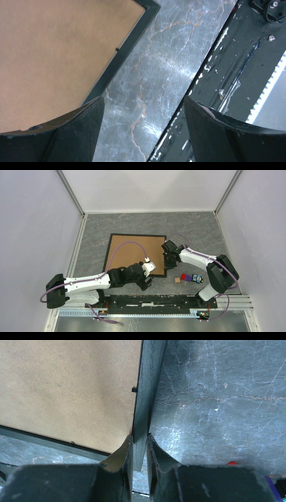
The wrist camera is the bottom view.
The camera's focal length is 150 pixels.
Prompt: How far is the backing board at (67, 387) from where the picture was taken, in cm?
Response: 13.9 centimetres

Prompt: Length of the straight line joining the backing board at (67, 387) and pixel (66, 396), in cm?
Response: 1.2 centimetres

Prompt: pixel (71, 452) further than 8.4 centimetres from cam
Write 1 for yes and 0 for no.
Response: 1

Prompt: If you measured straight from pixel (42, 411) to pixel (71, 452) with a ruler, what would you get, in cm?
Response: 6.9 centimetres

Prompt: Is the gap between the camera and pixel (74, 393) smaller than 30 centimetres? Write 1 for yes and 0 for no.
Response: 1

